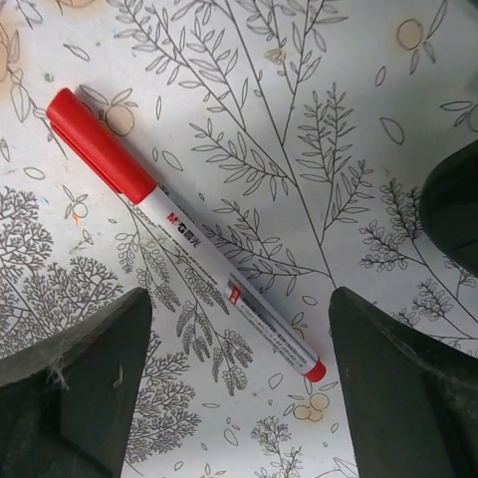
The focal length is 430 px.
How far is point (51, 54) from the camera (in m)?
0.138
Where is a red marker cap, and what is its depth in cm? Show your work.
Position in the image: (74, 123)
Edges: (52, 100), (144, 197)
Apparent span = √((144 - 52)² + (197 - 100)²) = 134 px
True span ≈ 4.1 cm
Depth = focal length × true span / apparent span = 430 × 4.1 / 134 = 13.2 cm
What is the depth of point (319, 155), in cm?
14.8
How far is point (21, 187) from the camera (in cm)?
15.5
